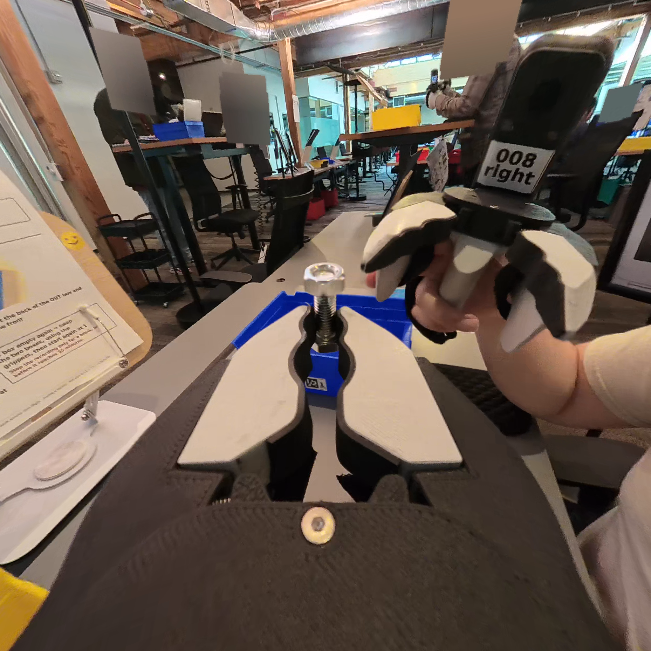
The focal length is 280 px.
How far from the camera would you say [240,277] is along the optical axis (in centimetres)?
127.7

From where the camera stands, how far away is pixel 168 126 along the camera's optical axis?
200.3cm

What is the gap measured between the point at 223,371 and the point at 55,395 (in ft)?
1.29

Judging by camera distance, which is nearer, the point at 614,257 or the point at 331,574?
the point at 331,574

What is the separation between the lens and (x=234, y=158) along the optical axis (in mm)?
2948

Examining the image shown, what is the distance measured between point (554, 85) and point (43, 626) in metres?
0.28

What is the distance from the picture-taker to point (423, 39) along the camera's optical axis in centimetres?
476.1

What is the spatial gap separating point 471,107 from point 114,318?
6.965ft

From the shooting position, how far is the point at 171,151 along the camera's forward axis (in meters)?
2.15

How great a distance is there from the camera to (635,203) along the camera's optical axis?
1.994ft

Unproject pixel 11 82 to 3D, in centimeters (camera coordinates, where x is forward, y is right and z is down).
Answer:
(199.0, -217.9, -167.5)

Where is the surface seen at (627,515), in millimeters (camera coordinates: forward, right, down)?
(275, 298, 189)

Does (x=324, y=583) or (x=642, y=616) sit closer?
(x=324, y=583)

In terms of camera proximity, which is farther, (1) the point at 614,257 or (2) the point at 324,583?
(1) the point at 614,257

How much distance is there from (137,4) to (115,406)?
625.3 centimetres

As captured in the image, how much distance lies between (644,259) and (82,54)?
6.22 m

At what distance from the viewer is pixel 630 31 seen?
4606 millimetres

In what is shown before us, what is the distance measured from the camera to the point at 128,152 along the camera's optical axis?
220.2 cm

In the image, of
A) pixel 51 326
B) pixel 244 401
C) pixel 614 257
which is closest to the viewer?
pixel 244 401

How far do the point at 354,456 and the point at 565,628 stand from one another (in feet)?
0.14

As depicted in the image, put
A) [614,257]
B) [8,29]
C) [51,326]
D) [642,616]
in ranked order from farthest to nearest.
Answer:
1. [8,29]
2. [614,257]
3. [51,326]
4. [642,616]

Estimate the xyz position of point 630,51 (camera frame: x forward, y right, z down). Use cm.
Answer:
(461.0, 493.1, -442.1)

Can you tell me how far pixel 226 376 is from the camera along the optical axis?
0.287 feet
